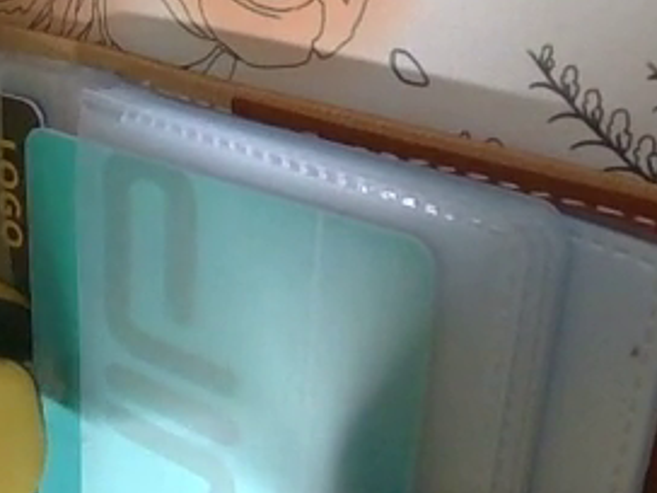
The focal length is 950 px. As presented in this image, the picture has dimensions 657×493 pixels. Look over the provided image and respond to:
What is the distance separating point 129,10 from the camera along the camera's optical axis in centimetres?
10.9

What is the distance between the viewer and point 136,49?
11.0 centimetres

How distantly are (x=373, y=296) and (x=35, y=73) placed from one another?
52 mm

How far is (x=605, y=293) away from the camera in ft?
0.259

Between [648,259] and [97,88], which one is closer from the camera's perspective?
[648,259]

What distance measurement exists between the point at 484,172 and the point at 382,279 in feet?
0.046

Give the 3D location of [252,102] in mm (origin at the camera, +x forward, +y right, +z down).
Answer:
(103, -8, -16)

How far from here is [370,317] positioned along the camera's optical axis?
90 mm

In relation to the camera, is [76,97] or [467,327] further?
[76,97]

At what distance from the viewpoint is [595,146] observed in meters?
0.084

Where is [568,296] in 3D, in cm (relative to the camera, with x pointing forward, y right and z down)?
(8.1, 2.0, 0.4)

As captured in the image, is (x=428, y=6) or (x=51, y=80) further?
(x=51, y=80)

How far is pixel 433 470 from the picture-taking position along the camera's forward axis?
9.1cm

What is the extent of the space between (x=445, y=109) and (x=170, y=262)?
0.034m

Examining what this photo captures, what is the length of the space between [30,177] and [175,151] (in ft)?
0.078

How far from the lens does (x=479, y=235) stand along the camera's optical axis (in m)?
0.082

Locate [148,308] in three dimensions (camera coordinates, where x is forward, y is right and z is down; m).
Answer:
(0.107, -0.020, 0.007)

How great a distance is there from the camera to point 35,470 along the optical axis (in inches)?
4.39

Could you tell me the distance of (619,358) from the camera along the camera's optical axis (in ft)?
0.262

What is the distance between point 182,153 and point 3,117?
31mm
